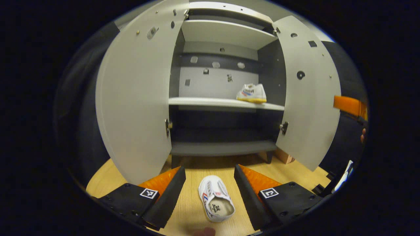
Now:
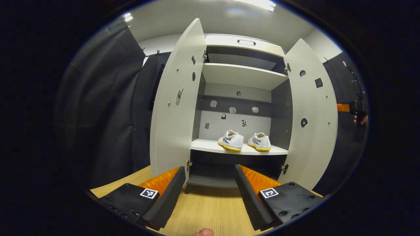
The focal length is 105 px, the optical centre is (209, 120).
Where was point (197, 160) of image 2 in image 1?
[179, 124]
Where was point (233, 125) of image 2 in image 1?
[217, 80]
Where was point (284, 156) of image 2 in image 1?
[281, 113]
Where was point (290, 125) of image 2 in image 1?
[283, 78]
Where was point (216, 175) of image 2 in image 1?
[203, 139]
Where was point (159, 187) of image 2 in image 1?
on the gripper
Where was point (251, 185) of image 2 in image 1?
on the gripper
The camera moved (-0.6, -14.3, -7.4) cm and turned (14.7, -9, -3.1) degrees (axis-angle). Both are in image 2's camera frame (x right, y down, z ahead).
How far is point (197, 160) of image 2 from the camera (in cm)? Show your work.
Same point in image 1: (179, 124)
Lens distortion: too large to triangulate
Depth by eye: about 73.0 cm
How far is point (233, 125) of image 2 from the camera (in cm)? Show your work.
Same point in image 1: (217, 80)
Lens distortion: too large to triangulate
Depth by eye: about 70.5 cm
